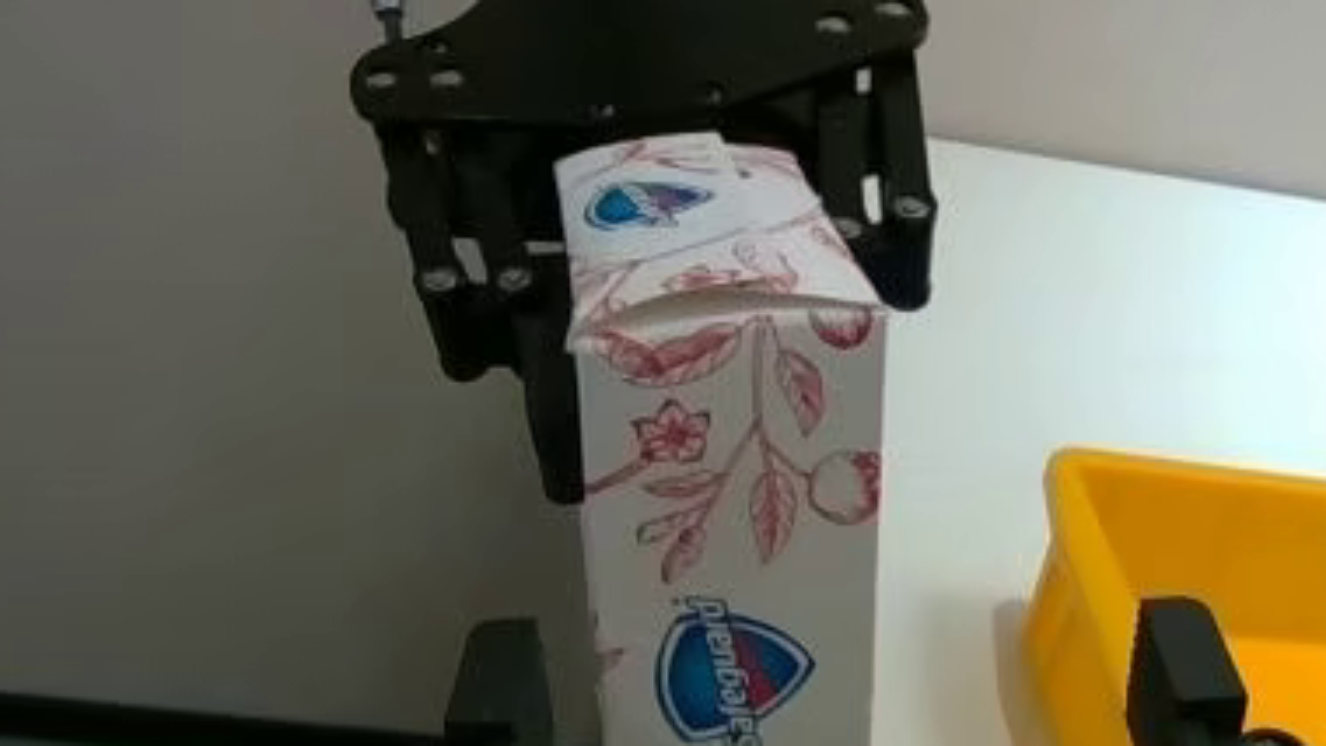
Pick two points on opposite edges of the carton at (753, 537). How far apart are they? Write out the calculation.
Real size ~ 3.5 cm
Opposite edges: (584, 551), (877, 528)
Apparent size = sqrt((877 - 584)**2 + (551 - 528)**2) = 294 px
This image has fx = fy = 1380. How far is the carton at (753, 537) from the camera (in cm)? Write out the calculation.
Depth = focal length * real size / apparent size = 1380 * 3.5 / 294 = 16.4 cm
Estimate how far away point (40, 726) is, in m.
1.21
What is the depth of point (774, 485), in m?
0.16
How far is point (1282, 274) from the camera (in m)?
0.82
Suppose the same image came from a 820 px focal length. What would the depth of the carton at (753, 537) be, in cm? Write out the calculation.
Depth = focal length * real size / apparent size = 820 * 3.5 / 294 = 9.8 cm
